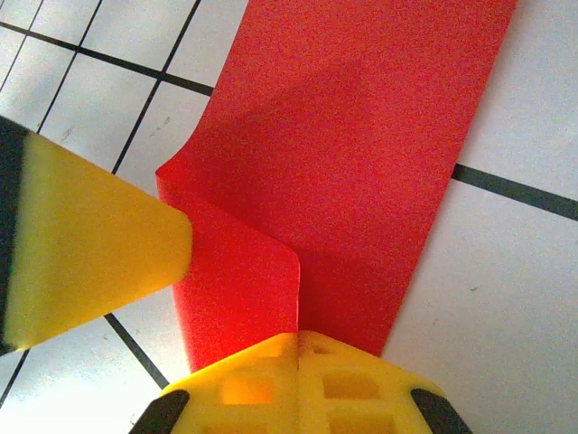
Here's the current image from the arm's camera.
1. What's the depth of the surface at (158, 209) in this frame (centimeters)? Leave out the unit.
7.9
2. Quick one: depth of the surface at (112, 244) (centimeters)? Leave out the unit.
6.8
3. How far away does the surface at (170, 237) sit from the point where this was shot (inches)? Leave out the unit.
3.3
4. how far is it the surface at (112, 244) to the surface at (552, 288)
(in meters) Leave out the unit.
0.089
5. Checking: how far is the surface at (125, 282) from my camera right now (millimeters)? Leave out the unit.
71
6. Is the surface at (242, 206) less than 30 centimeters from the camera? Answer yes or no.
yes
